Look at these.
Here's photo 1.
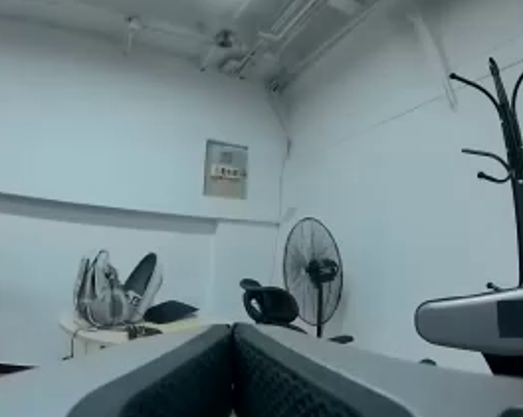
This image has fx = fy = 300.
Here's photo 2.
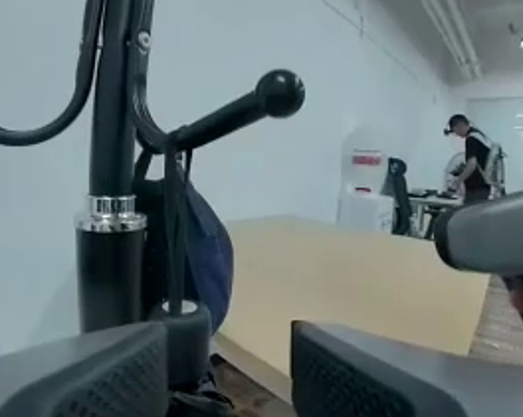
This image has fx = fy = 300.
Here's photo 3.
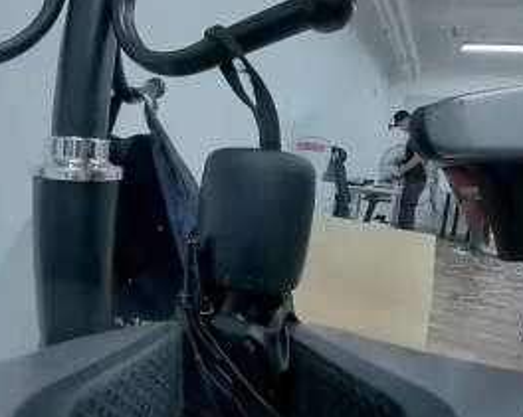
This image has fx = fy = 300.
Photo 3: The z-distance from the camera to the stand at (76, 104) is 0.14 metres.
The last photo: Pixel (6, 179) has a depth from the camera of 0.78 metres.
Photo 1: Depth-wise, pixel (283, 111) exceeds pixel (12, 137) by 1.57 metres.
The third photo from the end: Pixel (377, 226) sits 2.36 metres from the camera.
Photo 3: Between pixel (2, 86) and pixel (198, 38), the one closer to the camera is pixel (2, 86).
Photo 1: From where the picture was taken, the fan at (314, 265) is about 2.40 metres away.
